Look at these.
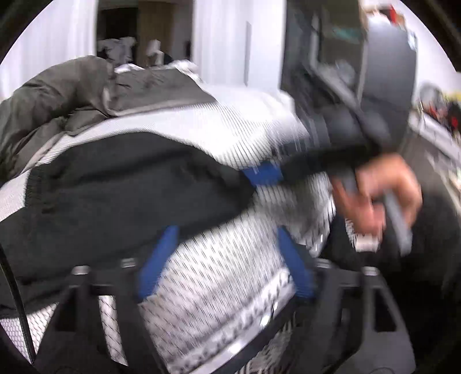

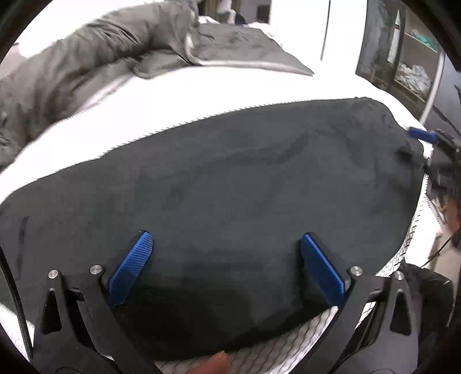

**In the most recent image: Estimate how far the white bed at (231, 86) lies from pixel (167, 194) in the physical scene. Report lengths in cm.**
39.9 cm

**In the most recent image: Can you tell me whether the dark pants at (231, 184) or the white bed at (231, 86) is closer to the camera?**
the dark pants

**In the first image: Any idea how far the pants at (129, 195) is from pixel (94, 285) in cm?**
20.6 cm

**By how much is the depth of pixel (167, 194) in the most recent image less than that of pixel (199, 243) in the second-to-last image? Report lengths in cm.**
3.9 cm

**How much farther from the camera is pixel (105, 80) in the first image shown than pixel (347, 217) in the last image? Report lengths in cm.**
50.1 cm

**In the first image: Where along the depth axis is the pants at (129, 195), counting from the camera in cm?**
24.0 cm

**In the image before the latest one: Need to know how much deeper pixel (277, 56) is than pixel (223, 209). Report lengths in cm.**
159.5 cm

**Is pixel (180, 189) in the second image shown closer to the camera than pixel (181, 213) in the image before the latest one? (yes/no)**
yes

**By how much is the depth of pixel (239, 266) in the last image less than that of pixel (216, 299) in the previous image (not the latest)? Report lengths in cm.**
3.3 cm

